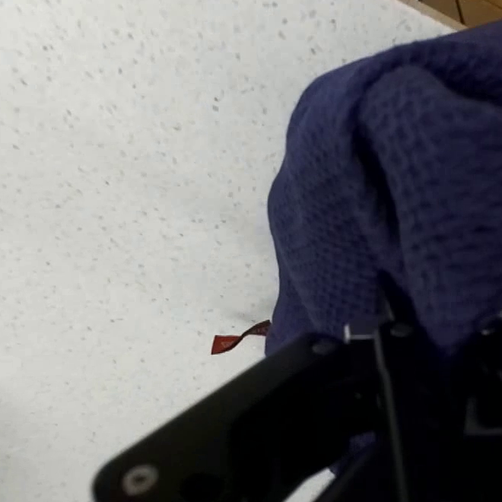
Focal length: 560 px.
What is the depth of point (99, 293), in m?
0.33
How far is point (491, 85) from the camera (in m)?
0.13
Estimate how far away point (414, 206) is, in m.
0.12
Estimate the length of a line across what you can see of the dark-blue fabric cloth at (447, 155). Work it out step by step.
Physical span ≈ 6.6 cm
Endpoints: (420, 41), (488, 322)
Apparent span = √((488 − 420)² + (322 − 41)²) = 289 px
